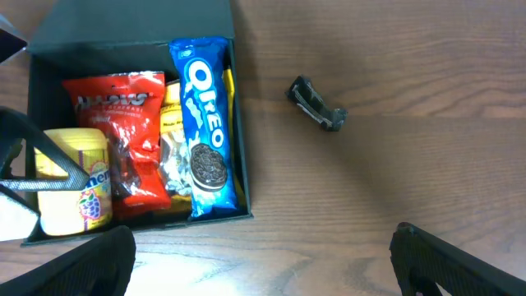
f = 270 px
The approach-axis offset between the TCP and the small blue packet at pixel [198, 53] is 7.8 inches.
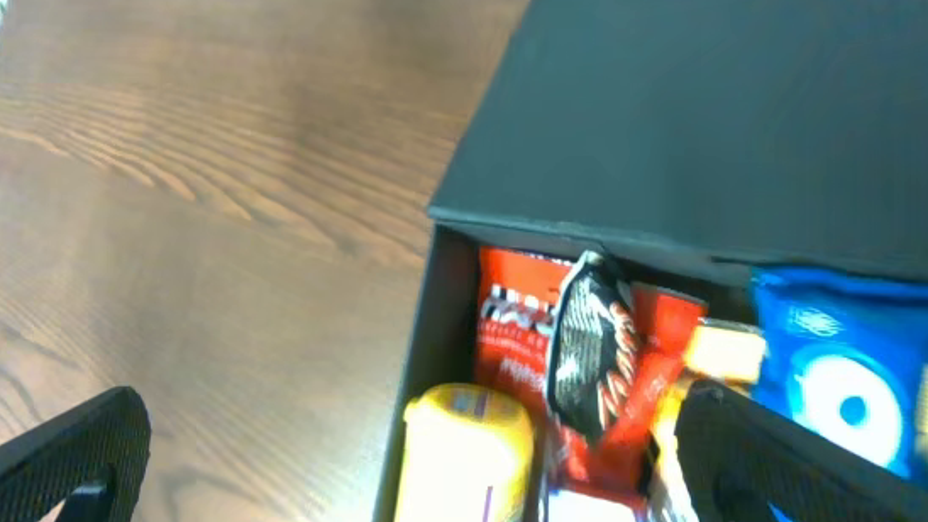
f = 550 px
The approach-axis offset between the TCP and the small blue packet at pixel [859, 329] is 2.8 inches.
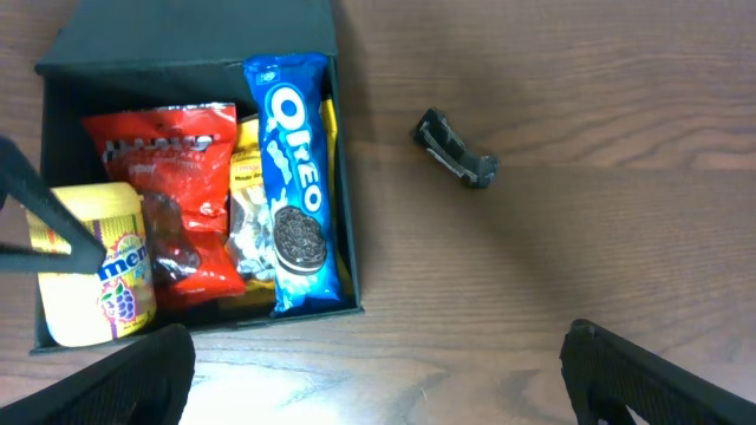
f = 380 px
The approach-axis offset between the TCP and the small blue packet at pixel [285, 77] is 7.8 inches.
